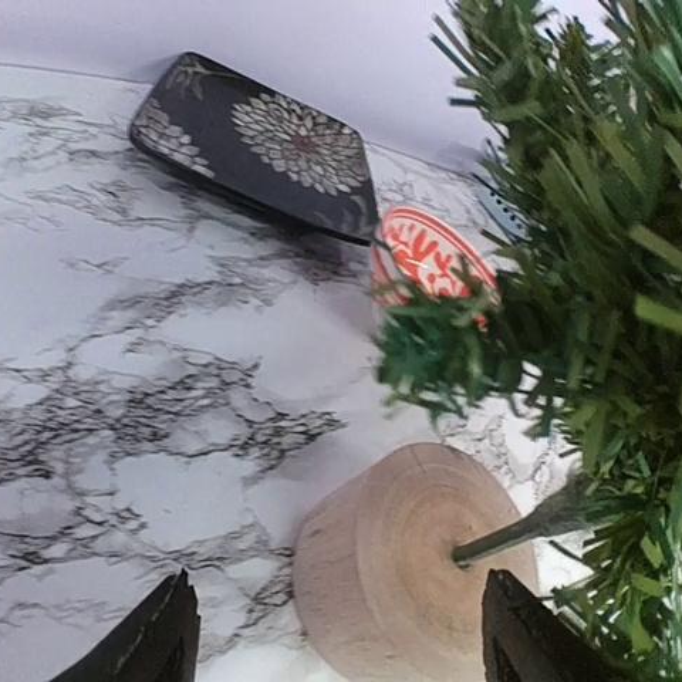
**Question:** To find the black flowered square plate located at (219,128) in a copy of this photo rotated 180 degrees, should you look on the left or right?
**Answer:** right

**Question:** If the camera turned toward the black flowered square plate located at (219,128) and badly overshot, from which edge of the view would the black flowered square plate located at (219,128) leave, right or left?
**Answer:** right

